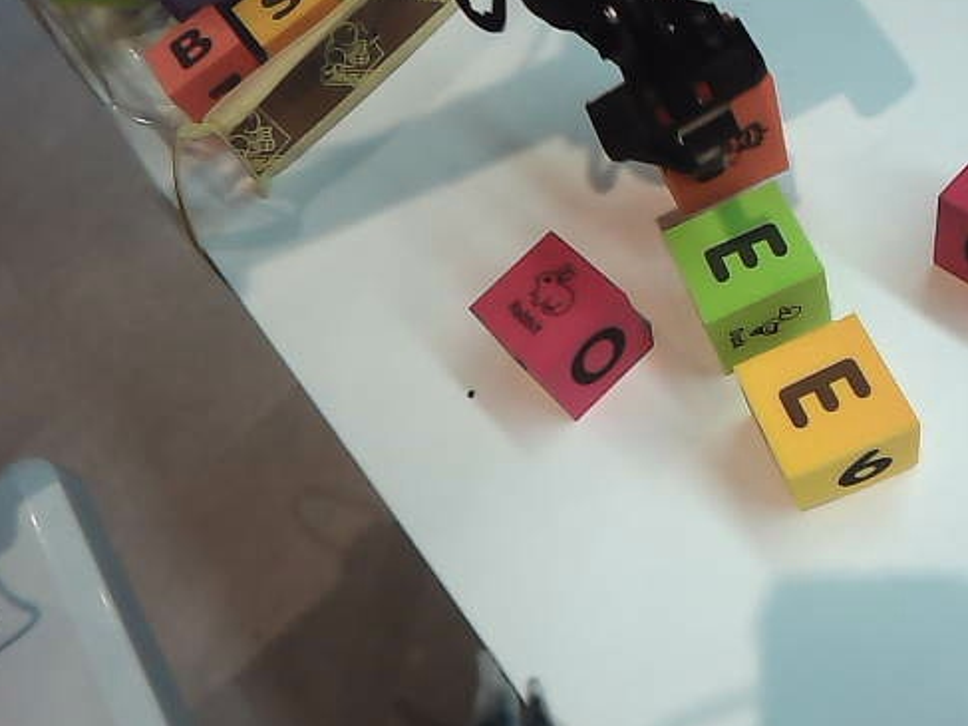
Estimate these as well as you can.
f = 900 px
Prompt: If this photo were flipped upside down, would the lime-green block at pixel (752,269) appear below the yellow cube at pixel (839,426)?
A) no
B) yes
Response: B)

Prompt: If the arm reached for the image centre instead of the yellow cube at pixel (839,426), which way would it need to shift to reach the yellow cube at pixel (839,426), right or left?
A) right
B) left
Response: A)

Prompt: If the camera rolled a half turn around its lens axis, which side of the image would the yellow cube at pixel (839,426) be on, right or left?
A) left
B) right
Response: A)

